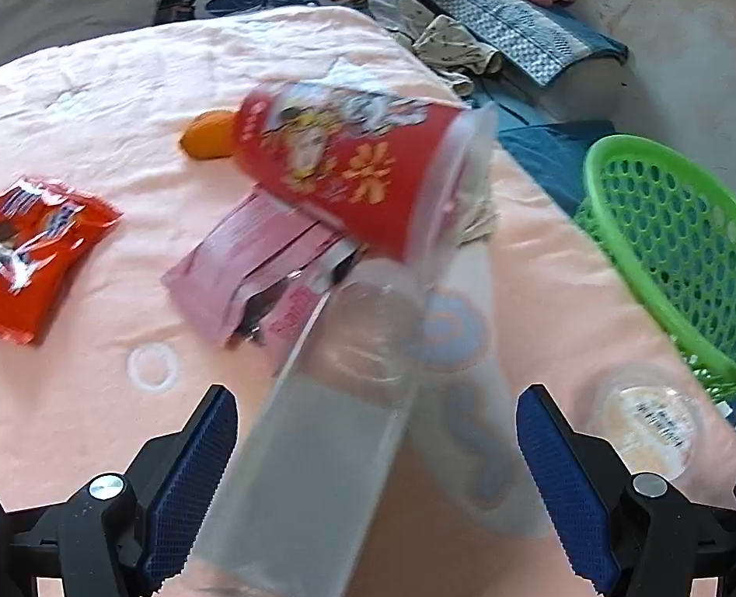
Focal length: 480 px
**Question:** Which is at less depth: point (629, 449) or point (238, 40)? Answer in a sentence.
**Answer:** In this photo, of point (629, 449) and point (238, 40), the one closer to the camera is point (629, 449).

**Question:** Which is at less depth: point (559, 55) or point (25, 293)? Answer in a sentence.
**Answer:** In this photo, of point (559, 55) and point (25, 293), the one closer to the camera is point (25, 293).

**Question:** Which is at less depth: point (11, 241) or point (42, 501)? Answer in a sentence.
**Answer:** In this photo, of point (11, 241) and point (42, 501), the one closer to the camera is point (42, 501).

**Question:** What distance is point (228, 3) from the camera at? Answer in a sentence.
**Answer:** Seen from the camera, point (228, 3) lies at a depth of 90.4 centimetres.

